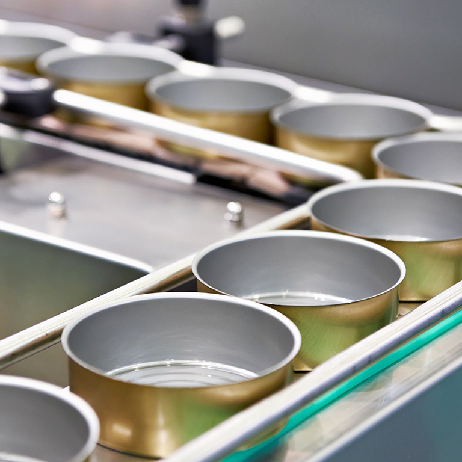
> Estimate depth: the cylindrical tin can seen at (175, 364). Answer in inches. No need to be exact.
~18 in
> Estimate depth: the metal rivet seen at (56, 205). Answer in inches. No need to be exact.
~25 in
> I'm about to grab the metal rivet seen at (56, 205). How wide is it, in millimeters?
~10 mm
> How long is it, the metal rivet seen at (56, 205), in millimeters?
~14 mm
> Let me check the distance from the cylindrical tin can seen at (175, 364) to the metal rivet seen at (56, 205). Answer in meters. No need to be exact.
~0.19 m
